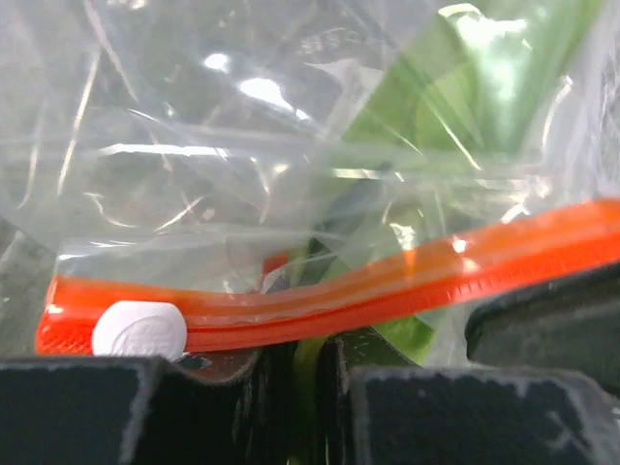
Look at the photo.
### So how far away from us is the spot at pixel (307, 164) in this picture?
Roughly 29 cm.

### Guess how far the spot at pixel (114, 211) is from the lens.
Roughly 24 cm.

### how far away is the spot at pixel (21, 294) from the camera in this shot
Roughly 23 cm.

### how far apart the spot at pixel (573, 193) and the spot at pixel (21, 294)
Roughly 47 cm.

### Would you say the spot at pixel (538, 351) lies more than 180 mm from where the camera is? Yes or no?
No.

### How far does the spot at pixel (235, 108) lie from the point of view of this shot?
Roughly 27 cm.

